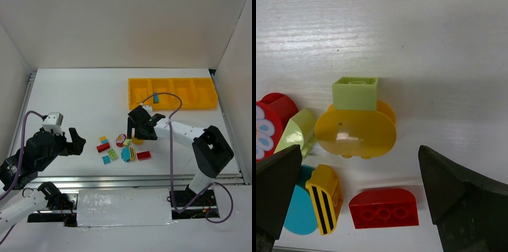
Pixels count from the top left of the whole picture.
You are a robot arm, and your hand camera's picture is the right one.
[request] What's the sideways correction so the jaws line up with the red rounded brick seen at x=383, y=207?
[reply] 2.2 centimetres right
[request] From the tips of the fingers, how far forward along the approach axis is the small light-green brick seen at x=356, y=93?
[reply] 2.9 centimetres
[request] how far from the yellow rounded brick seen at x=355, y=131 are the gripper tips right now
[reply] 1.5 centimetres
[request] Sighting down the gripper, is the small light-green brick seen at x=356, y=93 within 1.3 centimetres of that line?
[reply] no
